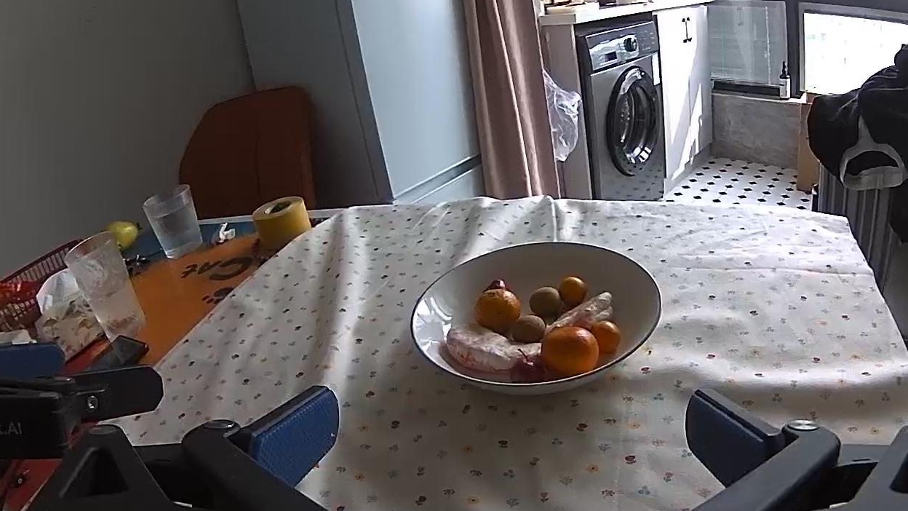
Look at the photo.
(1) Is the breadth of the large orange @ [568, 347] smaller than 0.09 m?
Solution: Yes.
(2) When you look at this photo, can you tell me which of the two, the large orange @ [568, 347] or the white bowl, is positioned farther away from the camera that took it?
Solution: The white bowl.
(3) So how far away from us is the washer in this picture in meters?
Solution: 1.871 m.
